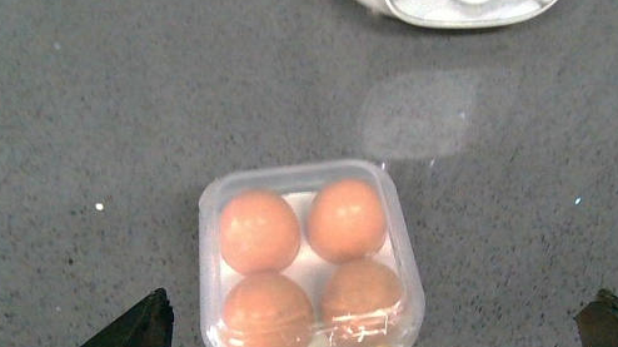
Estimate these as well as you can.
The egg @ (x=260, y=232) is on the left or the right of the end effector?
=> left
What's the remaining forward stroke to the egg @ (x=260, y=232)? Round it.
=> 12cm
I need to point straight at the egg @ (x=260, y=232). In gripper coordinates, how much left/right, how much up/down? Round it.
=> 4cm to the left; 6cm down
